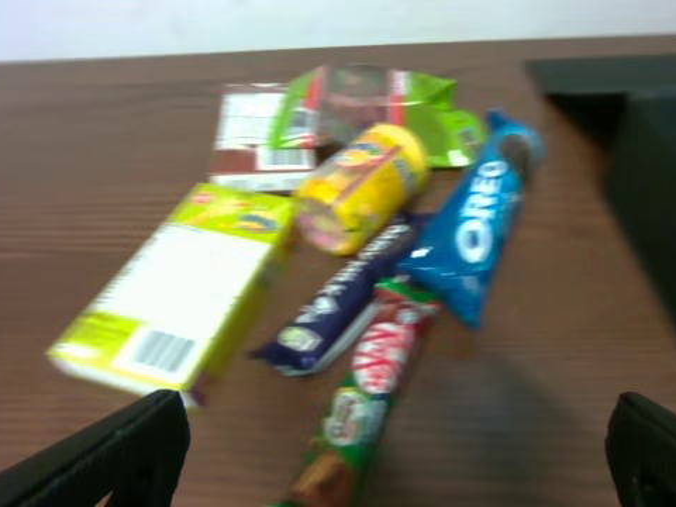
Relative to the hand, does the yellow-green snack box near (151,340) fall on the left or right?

The answer is left.

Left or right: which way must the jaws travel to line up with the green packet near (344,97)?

Left.

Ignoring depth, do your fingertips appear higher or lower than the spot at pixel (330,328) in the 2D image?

In the 2D image, the fingertips appear lower than the spot at pixel (330,328).

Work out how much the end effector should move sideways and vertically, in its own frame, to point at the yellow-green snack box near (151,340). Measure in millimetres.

You'd move 126 mm to the left and 72 mm down.

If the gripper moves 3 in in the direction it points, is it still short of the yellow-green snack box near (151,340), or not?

yes

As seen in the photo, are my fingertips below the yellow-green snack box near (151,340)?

Yes.

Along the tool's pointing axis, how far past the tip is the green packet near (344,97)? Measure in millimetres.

345 mm more.

